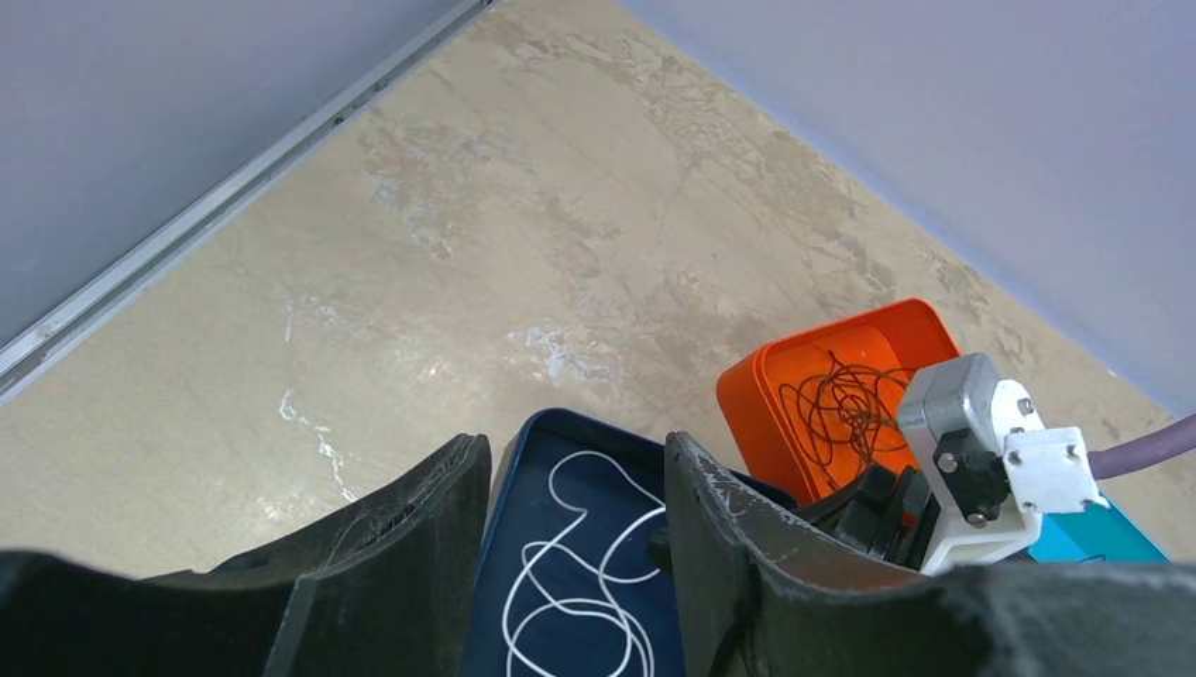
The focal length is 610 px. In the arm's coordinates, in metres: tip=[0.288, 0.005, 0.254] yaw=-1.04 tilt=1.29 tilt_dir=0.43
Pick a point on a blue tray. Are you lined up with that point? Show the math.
Blue tray: pixel (574, 645)
Going straight down, the gripper lands at: (460, 552)
Offset right in the image ≈ 0.071 m
Offset up in the image ≈ -0.050 m
Image right, in the arm's axes = (cos(yaw), sin(yaw)) = (cos(-1.04), sin(-1.04)) = (0.506, -0.862)
Image up, in the arm's axes = (-sin(yaw), cos(yaw)) = (0.862, 0.506)
Move = offset right × image right + offset up × image up = 0.071 × (0.506, -0.862) + (-0.050) × (0.862, 0.506) = (-0.007, -0.087) m
Target = tip + move = (0.288, 0.005) + (-0.007, -0.087) = (0.281, -0.082) m
Length of the move = √((-0.007)² + (-0.087)²) = 0.087 m
Lined up (within 0.02 m)? 0.087 ≥ 0.02, so no
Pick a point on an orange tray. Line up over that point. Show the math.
Orange tray: pixel (894, 337)
Going straight down, the gripper lands at: (460, 552)
Offset right in the image ≈ 0.342 m
Offset up in the image ≈ 0.183 m
Image right, in the arm's axes = (cos(yaw), sin(yaw)) = (cos(-1.04), sin(-1.04)) = (0.506, -0.862)
Image up, in the arm's axes = (-sin(yaw), cos(yaw)) = (0.862, 0.506)
Move = offset right × image right + offset up × image up = 0.342 × (0.506, -0.862) + 0.183 × (0.862, 0.506) = (0.331, -0.202) m
Target = tip + move = (0.288, 0.005) + (0.331, -0.202) = (0.619, -0.197) m
Length of the move = √(0.331² + (-0.202)²) = 0.388 m
Lined up already (within 0.02 m)? 0.388 ≥ 0.02, so no
